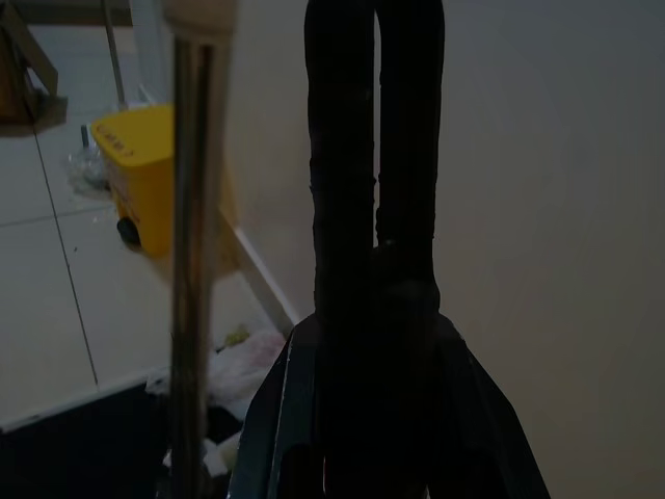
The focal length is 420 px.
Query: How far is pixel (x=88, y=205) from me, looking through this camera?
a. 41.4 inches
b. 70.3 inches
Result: a. 41.4 inches
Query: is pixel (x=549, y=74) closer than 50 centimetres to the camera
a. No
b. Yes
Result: b. Yes
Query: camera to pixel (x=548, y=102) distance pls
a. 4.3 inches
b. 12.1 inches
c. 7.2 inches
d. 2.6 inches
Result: b. 12.1 inches
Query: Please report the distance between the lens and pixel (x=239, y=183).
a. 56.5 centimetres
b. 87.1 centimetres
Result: b. 87.1 centimetres
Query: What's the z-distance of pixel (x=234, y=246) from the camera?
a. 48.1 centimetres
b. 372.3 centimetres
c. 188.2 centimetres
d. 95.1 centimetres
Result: d. 95.1 centimetres
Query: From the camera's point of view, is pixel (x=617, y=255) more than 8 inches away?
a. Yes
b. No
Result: a. Yes
